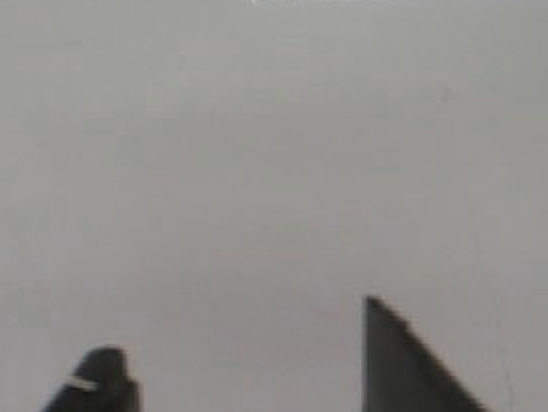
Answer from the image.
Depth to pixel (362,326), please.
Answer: The depth is 0.395m.
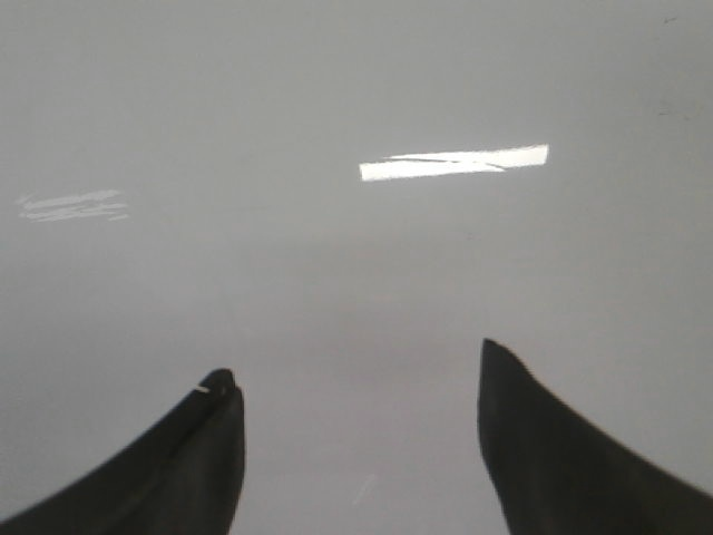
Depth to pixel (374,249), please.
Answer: The depth is 0.384m.
